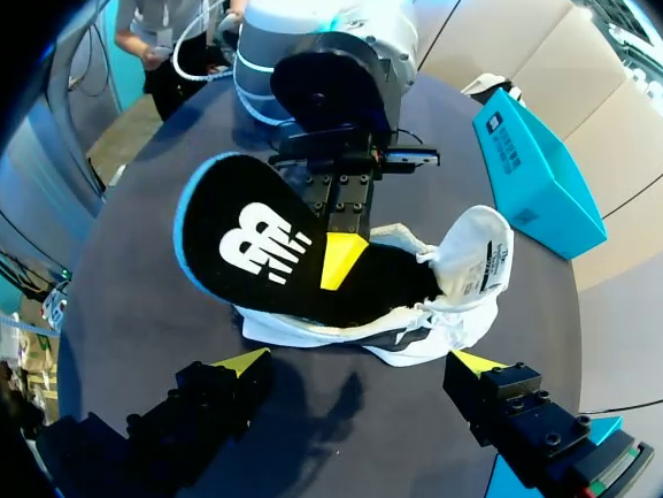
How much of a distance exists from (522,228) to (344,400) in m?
0.441

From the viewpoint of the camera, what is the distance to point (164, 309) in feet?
0.687

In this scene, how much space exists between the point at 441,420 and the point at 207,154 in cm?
46.8

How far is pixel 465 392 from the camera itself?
0.229 feet

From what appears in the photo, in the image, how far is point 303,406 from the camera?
0.199 meters

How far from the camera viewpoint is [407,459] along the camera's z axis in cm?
18.4

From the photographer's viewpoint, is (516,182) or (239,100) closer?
(516,182)

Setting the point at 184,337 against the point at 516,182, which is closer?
the point at 184,337

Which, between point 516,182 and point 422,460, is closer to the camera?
point 422,460

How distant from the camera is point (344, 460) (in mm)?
178

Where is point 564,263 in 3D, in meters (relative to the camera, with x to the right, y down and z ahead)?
(0.565, 0.024, 0.385)

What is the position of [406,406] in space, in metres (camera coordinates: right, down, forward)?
(0.077, 0.171, 0.213)

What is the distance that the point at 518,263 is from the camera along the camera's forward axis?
337 millimetres

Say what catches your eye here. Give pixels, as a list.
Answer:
- insole (253, 252)
- shoe (437, 315)

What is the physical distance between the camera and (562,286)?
0.350 m

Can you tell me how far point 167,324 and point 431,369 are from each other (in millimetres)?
298

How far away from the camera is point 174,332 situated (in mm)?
202

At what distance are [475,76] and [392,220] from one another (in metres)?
1.889
